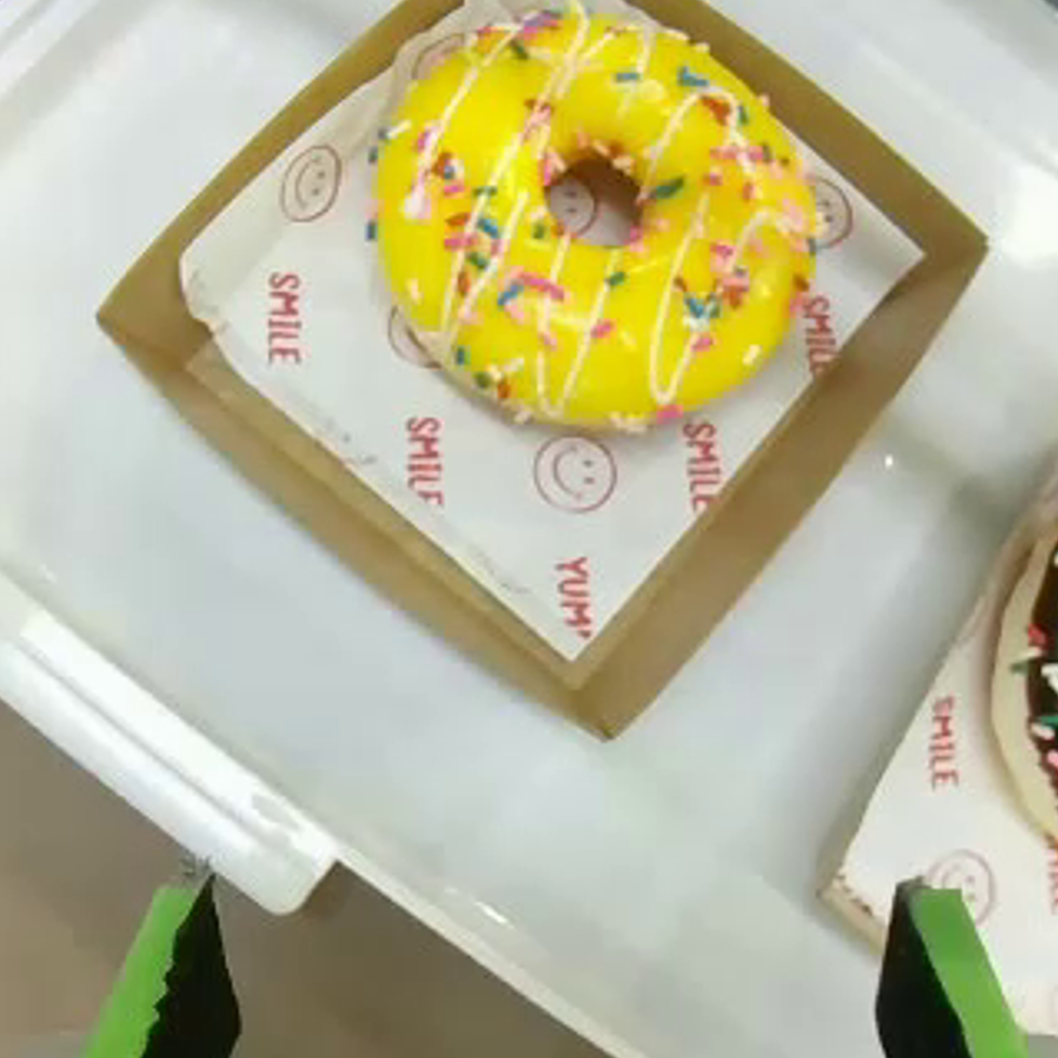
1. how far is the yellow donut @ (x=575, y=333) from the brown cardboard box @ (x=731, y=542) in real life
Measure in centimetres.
About 5.4 cm.
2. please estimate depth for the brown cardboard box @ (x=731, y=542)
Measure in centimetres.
About 24.4 cm.
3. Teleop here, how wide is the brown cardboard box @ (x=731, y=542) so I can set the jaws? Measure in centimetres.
About 13.6 cm.
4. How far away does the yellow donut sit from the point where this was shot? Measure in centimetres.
About 22.7 cm.
